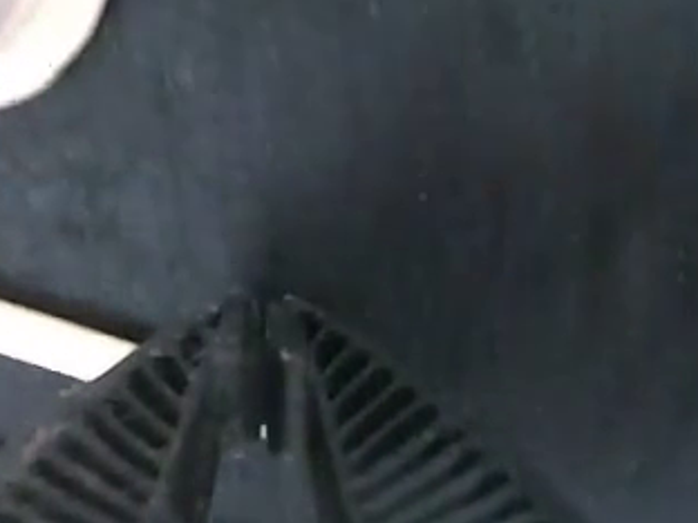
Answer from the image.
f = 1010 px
Query: Tell me how far into the scene pixel [576, 501] sits, measured from the camera. Answer in a sentence.
Result: The estimated depth of pixel [576, 501] from the camera is 13.0 centimetres.
Query: What's the distance to pixel [130, 195] from the camera position? Answer in a sentence.
Result: Pixel [130, 195] is at a depth of 12.4 centimetres.
Query: I want to know how far pixel [50, 92] is from the camera. Answer in a sentence.
Result: The distance from the camera to pixel [50, 92] comes out to 12.1 centimetres.
Query: Estimate how far from the lens pixel [144, 325] is. Answer in a sentence.
Result: Judging by eye, pixel [144, 325] is 12.7 centimetres from the camera.
Query: Distance, pixel [291, 470] to pixel [195, 112]? Answer in a sentence.
Result: The distance of pixel [291, 470] from pixel [195, 112] is about 4.8 centimetres.
